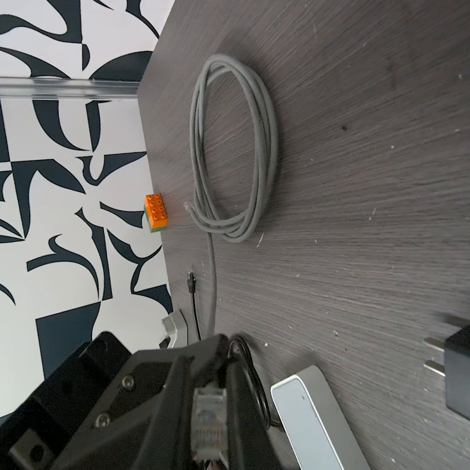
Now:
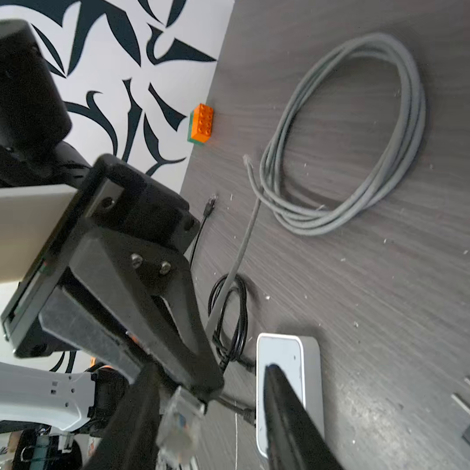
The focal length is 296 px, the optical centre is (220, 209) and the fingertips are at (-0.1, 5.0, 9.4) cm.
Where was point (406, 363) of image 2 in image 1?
[387, 349]
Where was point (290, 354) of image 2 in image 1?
[299, 395]
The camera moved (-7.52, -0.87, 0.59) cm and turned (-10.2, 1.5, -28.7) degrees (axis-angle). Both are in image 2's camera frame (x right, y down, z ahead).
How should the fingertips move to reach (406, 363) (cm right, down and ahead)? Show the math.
Match in image 1: (387, 349)
Lens distortion: small
Corrected for the turn = (387, 349) rotated by (10.2, -1.5, 28.7) degrees = (297, 343)
Disparity in x = 297 - 406 = -109 px
Pixels from centre = 297 - 220 = 77 px
Depth = (focal length × move right - pixels from centre × move ahead) / disparity = (296 × (-7.52) - 77 × 0.59) / (-109) = (-2225.92 - 45.43) / (-109) = -2271.35 / (-109) = 20.8 cm
Right of the camera ≈ 13.2 cm
Down from the camera ≈ 10.2 cm
From the fingertips = (right, down, depth) - fingertips = (13.2, 10.2, 20.8) - (-0.1, 5.0, 9.4) = (13.3, 5.2, 11.4) cm
Between the fingers? no
